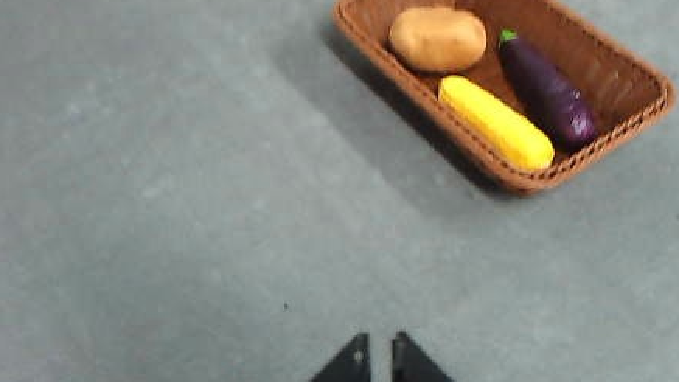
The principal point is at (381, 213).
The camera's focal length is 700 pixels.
xyz of the purple eggplant relative to the camera, in cm, axes x right, y down, z forward. -> (15.2, -11.1, 64.7)
Roughly where is the potato relative to the camera, in cm? Use x right, y down, z forward for the axes and give x, y, z. -> (5.2, -16.7, 67.0)
The camera defines the axes x right, y down, z forward. What's the position of the long yellow vegetable relative to it in cm? -> (9.5, -7.9, 59.6)
